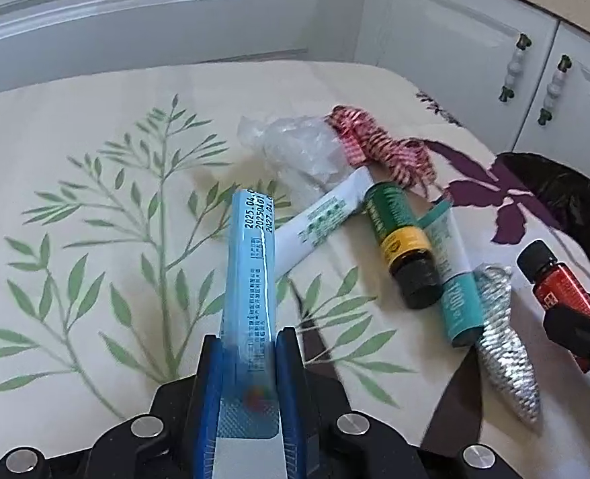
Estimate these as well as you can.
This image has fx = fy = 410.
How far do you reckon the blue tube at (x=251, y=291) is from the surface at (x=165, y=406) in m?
0.054 m
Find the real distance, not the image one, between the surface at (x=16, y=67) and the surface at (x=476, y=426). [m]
0.646 m
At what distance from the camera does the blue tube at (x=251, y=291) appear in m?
0.132 m
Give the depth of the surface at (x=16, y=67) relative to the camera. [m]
0.452 m
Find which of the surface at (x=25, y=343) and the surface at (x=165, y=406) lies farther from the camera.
the surface at (x=25, y=343)
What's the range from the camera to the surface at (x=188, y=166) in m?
0.245 m
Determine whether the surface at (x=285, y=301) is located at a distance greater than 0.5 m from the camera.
no
